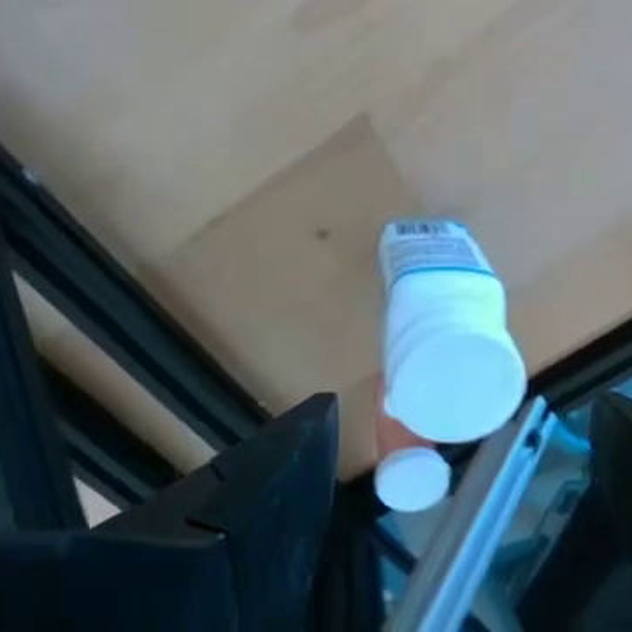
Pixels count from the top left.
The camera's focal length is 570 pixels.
To touch the small white-capped bottle at (411, 478), the robot must shift its gripper 7mm left, 70mm down and 80mm forward.
The gap between the jaw tips and the large white bottle at (443, 334) is about 51mm.
